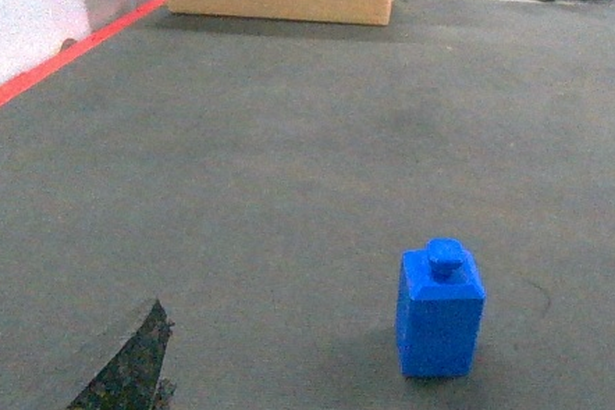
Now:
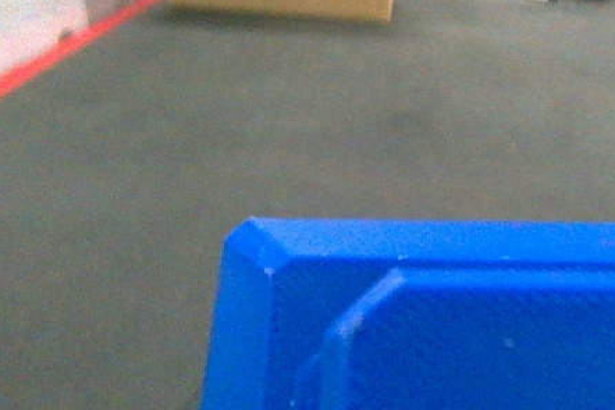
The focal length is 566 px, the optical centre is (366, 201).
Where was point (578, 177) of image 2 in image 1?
[576, 173]
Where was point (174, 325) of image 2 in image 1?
[178, 323]
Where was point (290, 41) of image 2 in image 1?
[289, 44]
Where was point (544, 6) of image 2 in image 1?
[541, 7]
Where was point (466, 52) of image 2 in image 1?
[465, 53]
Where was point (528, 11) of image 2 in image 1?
[525, 13]
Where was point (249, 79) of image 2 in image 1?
[250, 83]
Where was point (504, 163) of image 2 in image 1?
[503, 161]
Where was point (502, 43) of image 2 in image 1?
[500, 44]
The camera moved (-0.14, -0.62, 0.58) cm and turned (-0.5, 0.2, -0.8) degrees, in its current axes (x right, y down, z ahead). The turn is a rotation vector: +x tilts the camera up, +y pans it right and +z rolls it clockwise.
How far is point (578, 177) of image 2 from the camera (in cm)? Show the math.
In image 1: (576, 173)
Lens distortion: small
With the camera's turn undone = (576, 173) rotated by (0.5, -0.2, 0.8) degrees = (574, 171)
Parallax in y = 171 - 177 = -6 px, too small to triangulate
Depth by eye: about 61.5 cm
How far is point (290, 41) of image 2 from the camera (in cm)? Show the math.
In image 1: (289, 44)
Lens distortion: small
With the camera's turn undone = (289, 44) rotated by (0.5, -0.2, 0.8) degrees = (289, 38)
Parallax in y = 38 - 41 = -3 px, too small to triangulate
Depth by eye: about 99.0 cm
